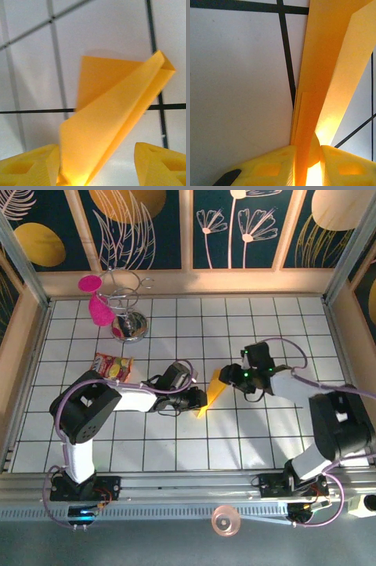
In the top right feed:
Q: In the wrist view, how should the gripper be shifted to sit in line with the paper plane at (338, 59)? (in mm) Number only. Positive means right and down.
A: (17, -51)
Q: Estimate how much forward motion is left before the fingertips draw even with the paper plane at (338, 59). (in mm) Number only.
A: 19
